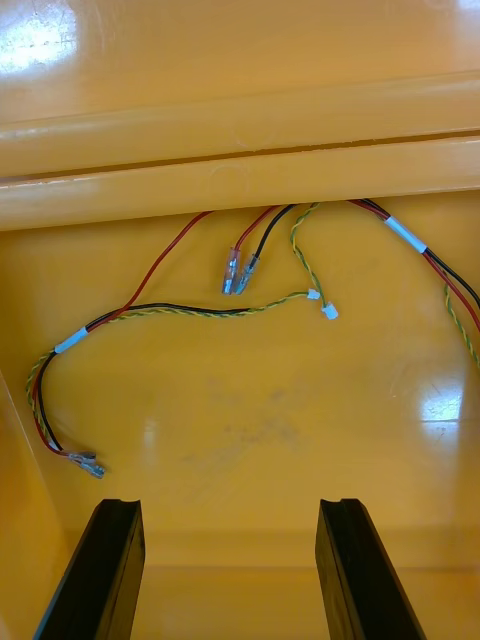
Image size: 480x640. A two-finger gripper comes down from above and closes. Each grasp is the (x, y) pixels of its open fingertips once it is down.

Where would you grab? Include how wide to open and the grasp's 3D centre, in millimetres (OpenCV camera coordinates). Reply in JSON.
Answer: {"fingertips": [[211, 236], [279, 267]], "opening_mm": 36, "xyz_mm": [7, -33, 192]}

